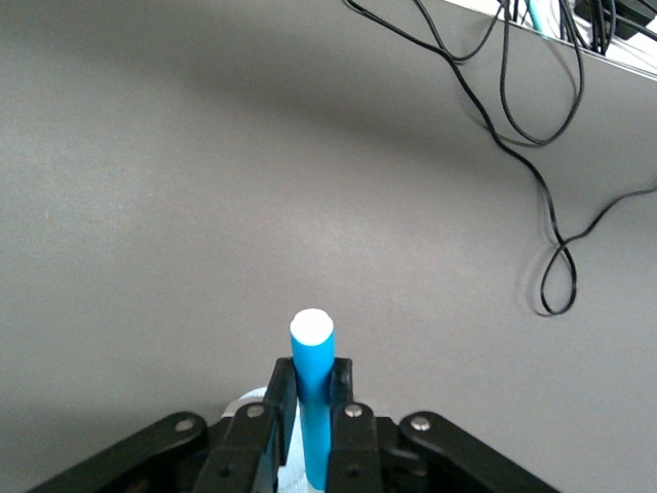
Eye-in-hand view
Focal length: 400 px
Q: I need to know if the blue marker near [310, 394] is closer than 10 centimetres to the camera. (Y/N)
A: N.
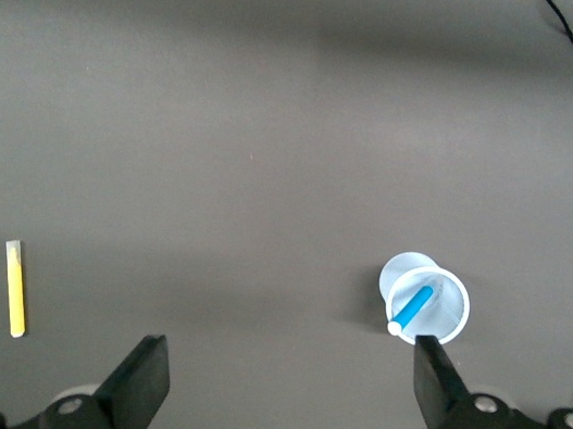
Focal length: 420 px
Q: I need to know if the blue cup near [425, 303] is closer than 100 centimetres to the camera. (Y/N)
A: Y.
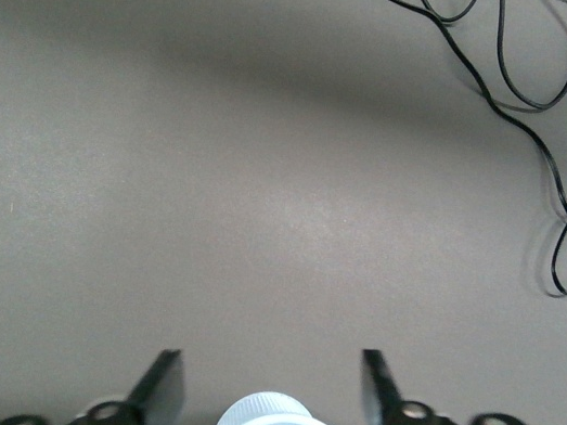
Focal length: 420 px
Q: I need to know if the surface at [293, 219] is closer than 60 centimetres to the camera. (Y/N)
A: Y.
